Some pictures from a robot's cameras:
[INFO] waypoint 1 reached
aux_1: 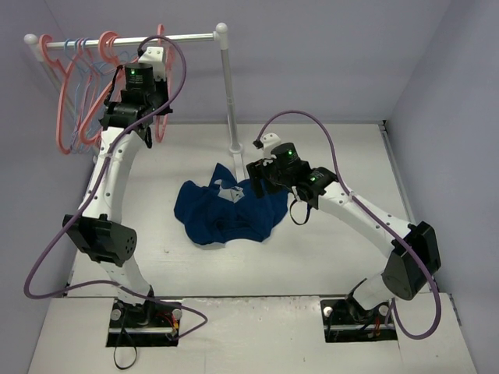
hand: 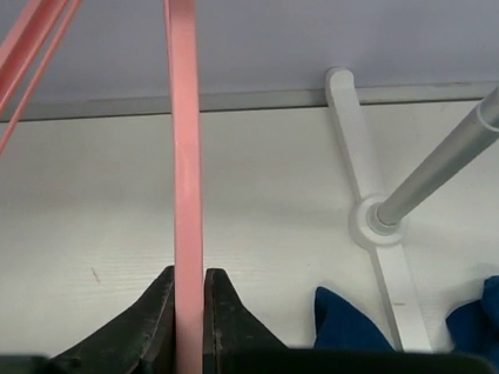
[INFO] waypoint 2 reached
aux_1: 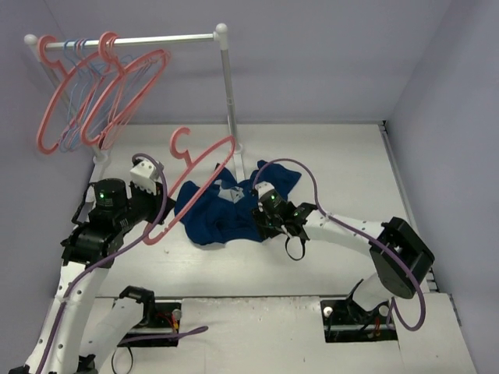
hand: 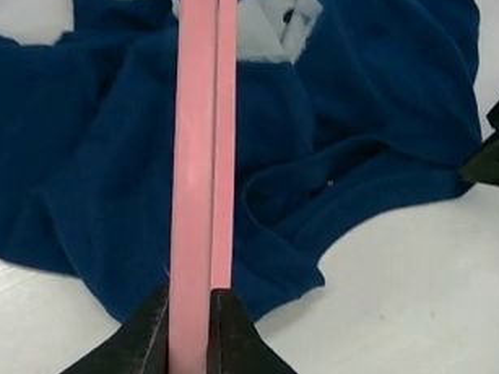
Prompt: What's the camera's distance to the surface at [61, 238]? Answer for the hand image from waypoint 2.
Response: Maybe 35.5 centimetres.

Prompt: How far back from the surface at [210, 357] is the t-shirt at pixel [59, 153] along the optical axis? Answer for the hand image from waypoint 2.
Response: 26.3 centimetres behind.

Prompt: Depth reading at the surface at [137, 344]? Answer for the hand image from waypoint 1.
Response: I'd say 8.2 centimetres.

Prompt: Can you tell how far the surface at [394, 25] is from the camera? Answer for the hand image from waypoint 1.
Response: 49.4 centimetres or so.

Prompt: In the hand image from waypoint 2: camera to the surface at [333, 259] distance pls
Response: Depth: 42.3 centimetres.

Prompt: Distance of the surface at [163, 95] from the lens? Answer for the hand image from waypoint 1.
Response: About 56.8 centimetres from the camera.

